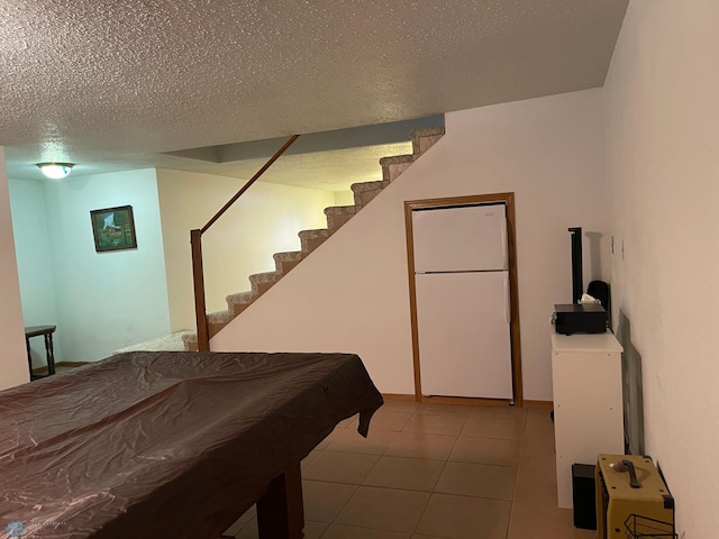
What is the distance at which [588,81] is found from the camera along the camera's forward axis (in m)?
3.61

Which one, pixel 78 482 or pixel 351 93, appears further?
pixel 351 93

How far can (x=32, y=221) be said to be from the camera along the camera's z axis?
646 centimetres

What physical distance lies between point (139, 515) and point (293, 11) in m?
1.99

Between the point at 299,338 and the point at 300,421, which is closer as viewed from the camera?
the point at 300,421

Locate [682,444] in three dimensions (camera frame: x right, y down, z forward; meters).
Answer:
(1.06, 0.58, 1.70)

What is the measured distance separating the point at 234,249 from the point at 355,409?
4496 millimetres

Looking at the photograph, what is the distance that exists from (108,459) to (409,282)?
309cm

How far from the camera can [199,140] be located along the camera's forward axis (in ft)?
15.7

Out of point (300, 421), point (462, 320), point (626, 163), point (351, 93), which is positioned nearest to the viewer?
point (300, 421)

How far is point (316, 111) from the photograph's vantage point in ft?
13.0

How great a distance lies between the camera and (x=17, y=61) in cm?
259

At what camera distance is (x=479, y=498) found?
2820 millimetres

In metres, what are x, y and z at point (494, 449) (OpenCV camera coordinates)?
(0.90, 1.20, 3.44)

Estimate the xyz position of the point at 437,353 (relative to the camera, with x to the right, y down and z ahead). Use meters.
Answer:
(0.66, 0.71, 4.39)

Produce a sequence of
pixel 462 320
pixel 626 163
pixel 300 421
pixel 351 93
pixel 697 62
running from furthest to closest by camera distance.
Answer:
pixel 462 320
pixel 351 93
pixel 626 163
pixel 300 421
pixel 697 62

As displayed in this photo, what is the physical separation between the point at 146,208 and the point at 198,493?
5.27 metres

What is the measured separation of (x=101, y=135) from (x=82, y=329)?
331 cm

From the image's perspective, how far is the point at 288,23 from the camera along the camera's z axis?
235cm

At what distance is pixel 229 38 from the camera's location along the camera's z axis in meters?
2.48

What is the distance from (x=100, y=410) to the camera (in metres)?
2.19

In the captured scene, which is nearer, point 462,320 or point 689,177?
point 689,177

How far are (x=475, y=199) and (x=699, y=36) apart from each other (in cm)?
287
